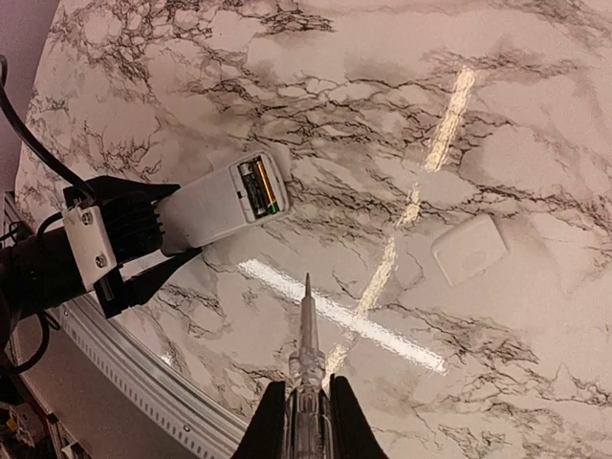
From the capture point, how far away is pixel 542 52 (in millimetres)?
169

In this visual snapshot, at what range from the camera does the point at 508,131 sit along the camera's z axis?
0.625 feet

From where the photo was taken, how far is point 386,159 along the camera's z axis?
22.7cm

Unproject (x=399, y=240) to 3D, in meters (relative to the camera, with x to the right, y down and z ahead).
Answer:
(0.073, 0.009, 0.231)

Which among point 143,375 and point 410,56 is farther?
point 143,375

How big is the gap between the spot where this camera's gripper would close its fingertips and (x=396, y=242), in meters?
0.16

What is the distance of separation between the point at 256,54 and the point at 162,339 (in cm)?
31.6

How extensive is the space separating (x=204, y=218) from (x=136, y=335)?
214 mm

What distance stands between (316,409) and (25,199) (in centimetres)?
65.4

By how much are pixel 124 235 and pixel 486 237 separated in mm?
225

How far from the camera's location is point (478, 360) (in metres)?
0.22

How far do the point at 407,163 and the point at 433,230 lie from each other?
0.167 ft

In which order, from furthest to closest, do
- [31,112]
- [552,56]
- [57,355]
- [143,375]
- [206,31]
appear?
[57,355] > [31,112] > [143,375] > [206,31] > [552,56]

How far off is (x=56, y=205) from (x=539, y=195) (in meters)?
0.58

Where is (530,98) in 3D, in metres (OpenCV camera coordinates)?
(0.163, -0.090, 0.180)

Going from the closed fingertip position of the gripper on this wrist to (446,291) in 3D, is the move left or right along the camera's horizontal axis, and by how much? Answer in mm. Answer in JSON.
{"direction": "right", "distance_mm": 106}

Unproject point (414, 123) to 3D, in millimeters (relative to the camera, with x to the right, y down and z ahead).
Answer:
(82, -73, 216)

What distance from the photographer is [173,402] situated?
35.5 cm

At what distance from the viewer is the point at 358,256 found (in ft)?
0.80

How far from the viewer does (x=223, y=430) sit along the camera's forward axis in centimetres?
32.8

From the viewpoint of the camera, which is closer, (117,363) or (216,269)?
(216,269)

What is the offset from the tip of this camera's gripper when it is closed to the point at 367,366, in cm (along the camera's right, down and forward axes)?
(5.5, 6.4, 15.8)

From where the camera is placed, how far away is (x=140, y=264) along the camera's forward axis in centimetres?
33.9

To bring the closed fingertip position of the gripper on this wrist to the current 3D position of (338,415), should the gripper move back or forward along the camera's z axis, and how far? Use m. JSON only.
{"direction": "back", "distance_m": 0.023}

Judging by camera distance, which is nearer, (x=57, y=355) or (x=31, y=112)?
(x=31, y=112)

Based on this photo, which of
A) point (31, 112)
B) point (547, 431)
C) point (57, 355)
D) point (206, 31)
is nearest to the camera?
point (547, 431)

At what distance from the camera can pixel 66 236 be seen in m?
0.20
